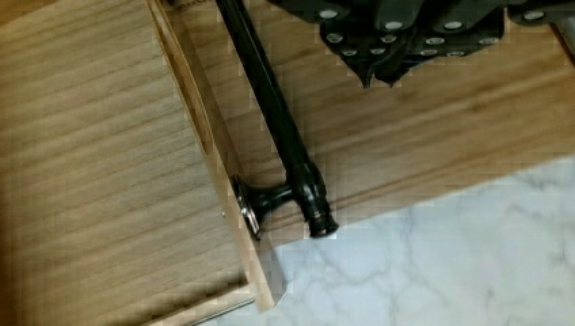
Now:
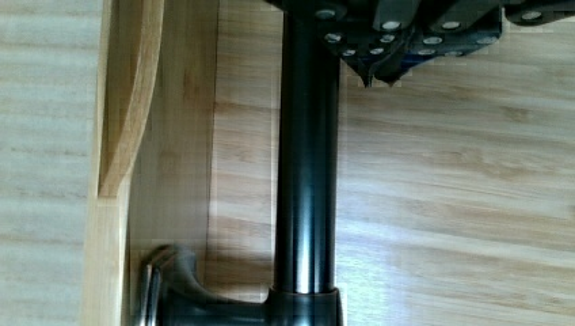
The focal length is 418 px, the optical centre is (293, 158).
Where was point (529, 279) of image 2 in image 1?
[393, 140]
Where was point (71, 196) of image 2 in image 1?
[160, 200]
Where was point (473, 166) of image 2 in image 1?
[346, 100]
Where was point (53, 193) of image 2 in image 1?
[151, 203]
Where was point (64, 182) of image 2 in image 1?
[154, 195]
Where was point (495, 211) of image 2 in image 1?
[364, 116]
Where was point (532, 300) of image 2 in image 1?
[399, 149]
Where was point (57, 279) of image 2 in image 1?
[171, 242]
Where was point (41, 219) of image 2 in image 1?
[150, 218]
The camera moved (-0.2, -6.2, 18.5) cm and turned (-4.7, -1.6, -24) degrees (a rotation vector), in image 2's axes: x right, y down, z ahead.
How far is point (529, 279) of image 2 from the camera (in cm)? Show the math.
In image 1: (393, 140)
Lens distortion: small
Without the rotation = (393, 140) rotated by (4.7, 1.6, 24) degrees = (411, 151)
Parallax in y = 151 − 279 = -128 px
Pixels from centre = 151 − 158 = -7 px
Depth = (focal length × move down − pixels from centre × move ahead) / parallax = (418 × (-6.2) − (-7) × 18.5) / (-128) = (-2591.6 − (-129.5)) / (-128) = -2462.1 / (-128) = 19.2 cm
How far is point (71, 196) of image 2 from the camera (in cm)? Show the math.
In image 1: (160, 200)
Lens distortion: small
Without the rotation = (160, 200) rotated by (4.7, 1.6, 24) degrees = (174, 112)
Parallax in x = 174 − 71 = 103 px
Pixels from centre = 174 − 293 = -119 px
Depth = (focal length × move right − pixels from centre × move ahead) / parallax = (418 × (-0.2) − (-119) × 18.5) / 103 = (-83.6 − (-2201.5)) / 103 = 2117.9 / 103 = 20.6 cm
